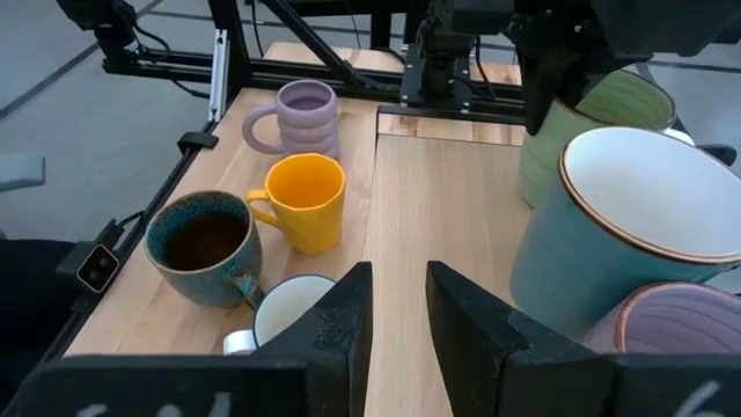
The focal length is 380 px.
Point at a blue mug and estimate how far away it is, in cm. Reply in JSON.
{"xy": [633, 226], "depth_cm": 17.4}
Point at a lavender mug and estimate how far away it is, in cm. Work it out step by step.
Position in the image: (305, 104)
Opposite edges: (248, 115), (336, 119)
Size in pixels = √((336 − 248)² + (119 − 115)²) = 88 px
Actual size ≈ 11.8 cm
Depth = focal length × actual size ÷ size in pixels = 380 × 11.8 ÷ 88 = 51.0 cm
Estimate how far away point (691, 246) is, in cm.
16.4
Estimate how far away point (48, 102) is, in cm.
200.8
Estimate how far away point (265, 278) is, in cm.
44.6
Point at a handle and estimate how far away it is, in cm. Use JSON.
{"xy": [269, 109], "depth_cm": 50.4}
